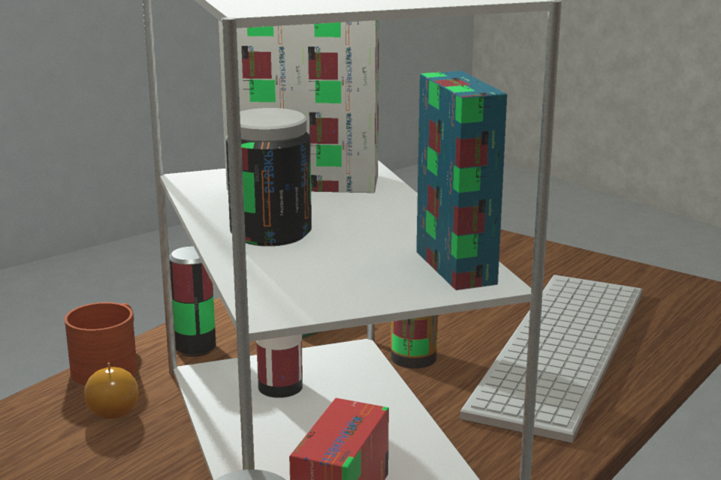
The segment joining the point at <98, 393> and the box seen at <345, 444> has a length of 0.34 metres.
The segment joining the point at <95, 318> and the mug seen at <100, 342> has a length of 0.08 metres.
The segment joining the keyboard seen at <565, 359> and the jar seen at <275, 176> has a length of 0.51 metres.
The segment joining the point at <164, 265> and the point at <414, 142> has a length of 3.72 metres.
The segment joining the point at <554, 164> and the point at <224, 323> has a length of 3.51 metres.
